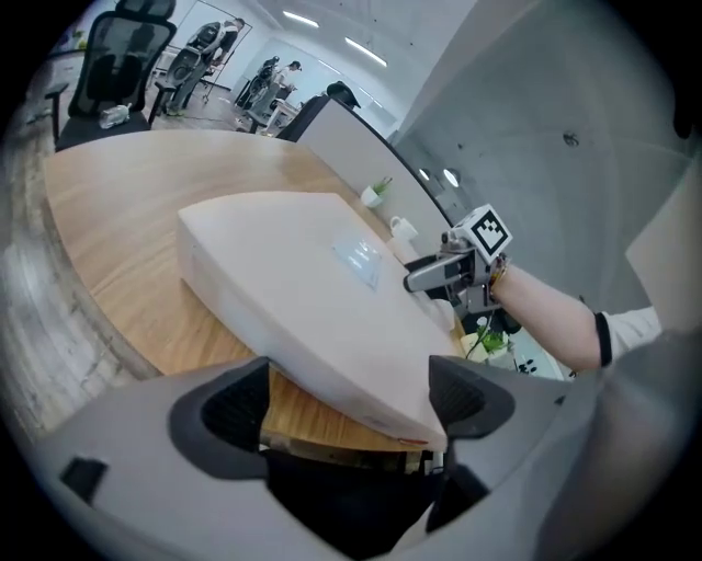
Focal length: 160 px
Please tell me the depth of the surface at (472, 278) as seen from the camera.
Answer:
21 cm
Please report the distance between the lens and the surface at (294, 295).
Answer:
8 cm
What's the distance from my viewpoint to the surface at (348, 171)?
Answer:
64 cm
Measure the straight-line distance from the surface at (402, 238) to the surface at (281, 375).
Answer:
67 cm
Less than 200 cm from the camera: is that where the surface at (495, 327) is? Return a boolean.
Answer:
true
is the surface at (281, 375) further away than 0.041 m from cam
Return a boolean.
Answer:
true
